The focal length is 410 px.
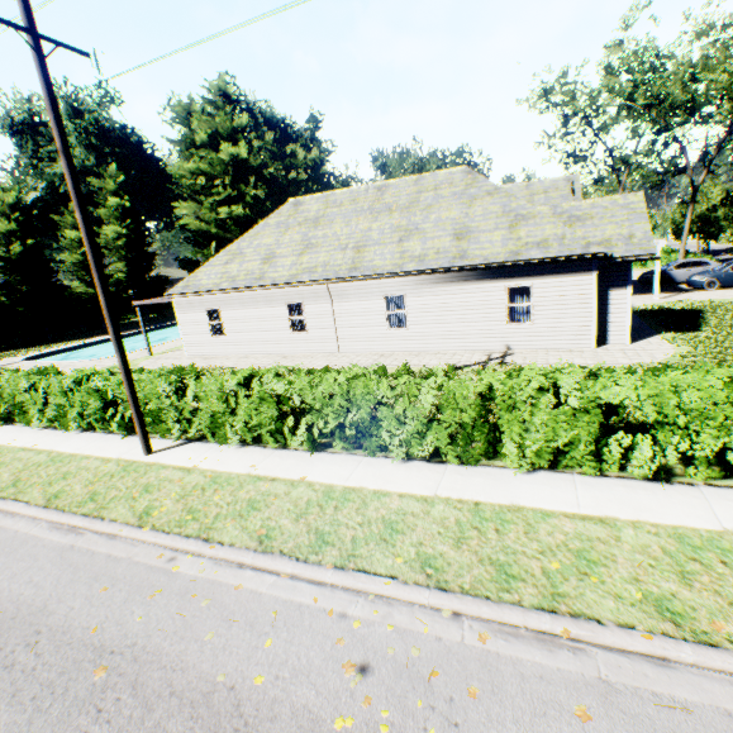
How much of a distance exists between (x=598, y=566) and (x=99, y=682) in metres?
5.95

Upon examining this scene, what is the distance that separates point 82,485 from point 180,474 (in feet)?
6.95

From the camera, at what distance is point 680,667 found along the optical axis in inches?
154

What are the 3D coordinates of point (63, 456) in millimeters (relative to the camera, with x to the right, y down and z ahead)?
(-7795, 2304, 10752)

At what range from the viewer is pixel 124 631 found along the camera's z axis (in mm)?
5253

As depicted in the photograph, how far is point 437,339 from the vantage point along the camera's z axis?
55.7 feet

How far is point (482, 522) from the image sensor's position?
615 cm

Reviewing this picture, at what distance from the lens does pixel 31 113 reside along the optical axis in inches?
1961

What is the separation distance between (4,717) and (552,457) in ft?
26.0

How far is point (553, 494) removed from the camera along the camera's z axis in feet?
21.6

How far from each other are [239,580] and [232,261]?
18.6 m

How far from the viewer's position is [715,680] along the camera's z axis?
3.76 m

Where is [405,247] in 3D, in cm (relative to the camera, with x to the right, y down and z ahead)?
(171, -513, 1725)

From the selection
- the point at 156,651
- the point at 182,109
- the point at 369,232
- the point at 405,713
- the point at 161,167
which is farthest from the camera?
the point at 161,167

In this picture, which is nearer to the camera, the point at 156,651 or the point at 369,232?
the point at 156,651

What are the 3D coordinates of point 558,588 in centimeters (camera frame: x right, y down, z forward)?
(231, 265, 484)

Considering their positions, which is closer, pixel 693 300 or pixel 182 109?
pixel 693 300

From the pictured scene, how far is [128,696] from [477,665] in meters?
3.69

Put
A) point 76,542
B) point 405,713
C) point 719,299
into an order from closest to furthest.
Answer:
point 405,713 < point 76,542 < point 719,299

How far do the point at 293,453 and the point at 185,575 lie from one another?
3.48 m

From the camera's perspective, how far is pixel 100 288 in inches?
358

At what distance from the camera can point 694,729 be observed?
11.2 ft

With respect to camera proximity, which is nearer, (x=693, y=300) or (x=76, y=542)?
(x=76, y=542)
